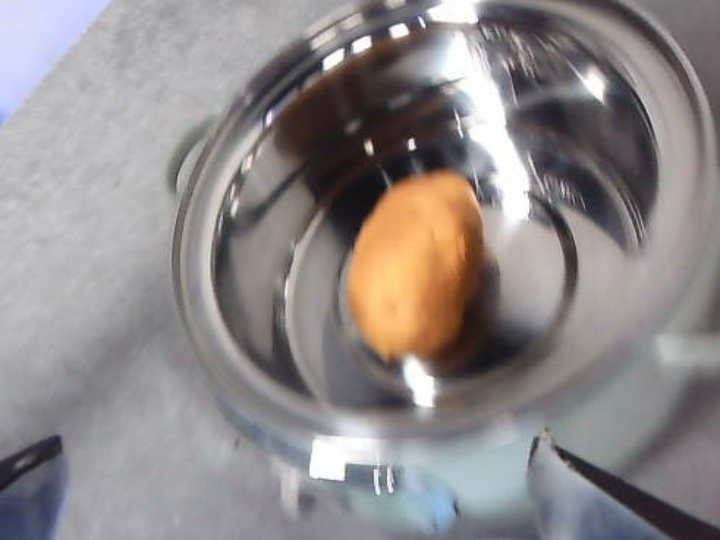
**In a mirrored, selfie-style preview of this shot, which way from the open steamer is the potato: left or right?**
Left.

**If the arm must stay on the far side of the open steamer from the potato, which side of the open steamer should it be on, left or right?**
Left.

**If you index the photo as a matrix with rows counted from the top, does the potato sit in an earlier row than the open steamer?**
Yes.

